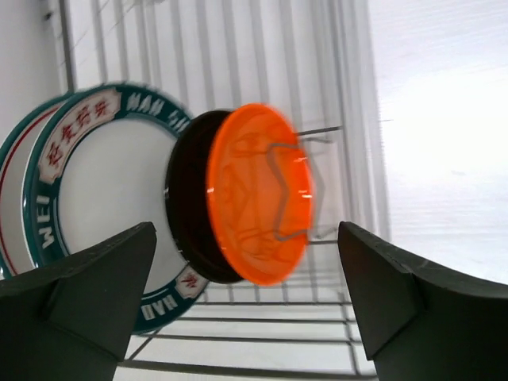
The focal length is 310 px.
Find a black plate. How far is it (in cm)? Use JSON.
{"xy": [186, 175], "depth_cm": 22.7}
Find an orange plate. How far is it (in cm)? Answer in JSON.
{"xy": [248, 198], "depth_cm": 24.1}
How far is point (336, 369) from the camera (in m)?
0.329
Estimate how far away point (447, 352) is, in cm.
6.5
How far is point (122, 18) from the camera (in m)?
0.381
